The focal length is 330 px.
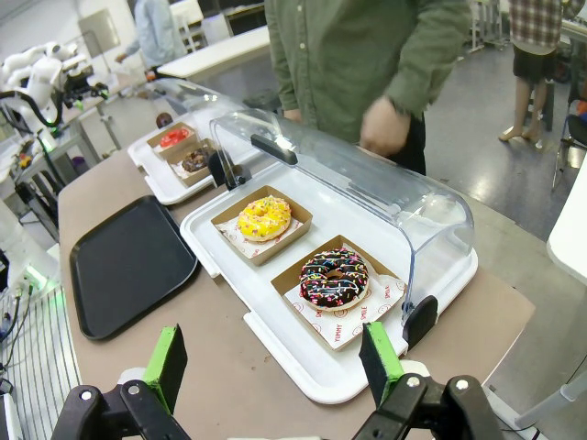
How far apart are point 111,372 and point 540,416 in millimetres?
1107

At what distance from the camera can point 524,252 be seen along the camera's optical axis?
135.6cm

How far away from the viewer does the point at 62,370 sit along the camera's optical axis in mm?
588

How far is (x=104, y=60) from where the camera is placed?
11.719 ft

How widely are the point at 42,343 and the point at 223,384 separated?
2.060ft

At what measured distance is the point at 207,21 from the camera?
280.6 centimetres

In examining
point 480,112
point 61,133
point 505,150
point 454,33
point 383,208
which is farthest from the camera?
point 480,112

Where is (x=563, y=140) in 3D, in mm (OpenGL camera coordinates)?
(1843, 587, -1673)

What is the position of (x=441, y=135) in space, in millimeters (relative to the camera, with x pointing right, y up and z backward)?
(1091, 676, -2224)

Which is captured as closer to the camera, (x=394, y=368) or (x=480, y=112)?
(x=394, y=368)

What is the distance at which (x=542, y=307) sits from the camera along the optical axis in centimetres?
113.5

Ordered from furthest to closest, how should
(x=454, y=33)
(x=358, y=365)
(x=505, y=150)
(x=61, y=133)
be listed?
(x=505, y=150), (x=61, y=133), (x=454, y=33), (x=358, y=365)

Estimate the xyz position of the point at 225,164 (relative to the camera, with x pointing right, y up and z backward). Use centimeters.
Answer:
(-13.7, 12.4, -64.3)

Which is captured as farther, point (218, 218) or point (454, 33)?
point (218, 218)

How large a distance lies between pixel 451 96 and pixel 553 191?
1432mm

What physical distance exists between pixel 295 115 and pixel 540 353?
4.226ft

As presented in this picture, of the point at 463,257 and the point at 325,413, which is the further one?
the point at 463,257

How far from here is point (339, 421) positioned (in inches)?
13.19

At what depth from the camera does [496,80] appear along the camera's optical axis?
277.5 cm

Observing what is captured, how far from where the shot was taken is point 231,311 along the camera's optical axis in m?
0.482

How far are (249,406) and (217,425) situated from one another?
0.050 metres

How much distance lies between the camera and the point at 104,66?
11.818ft

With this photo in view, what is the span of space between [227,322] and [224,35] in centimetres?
329.9
